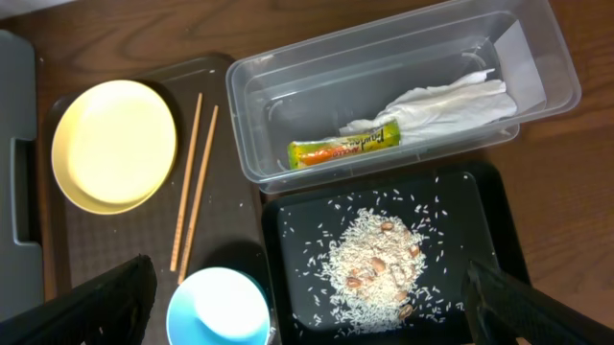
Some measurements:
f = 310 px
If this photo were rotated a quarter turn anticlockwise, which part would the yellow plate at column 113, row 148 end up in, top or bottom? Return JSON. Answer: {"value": "bottom"}
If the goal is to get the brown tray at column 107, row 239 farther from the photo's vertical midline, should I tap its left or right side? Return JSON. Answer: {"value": "right"}
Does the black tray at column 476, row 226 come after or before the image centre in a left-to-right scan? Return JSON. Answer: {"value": "after"}
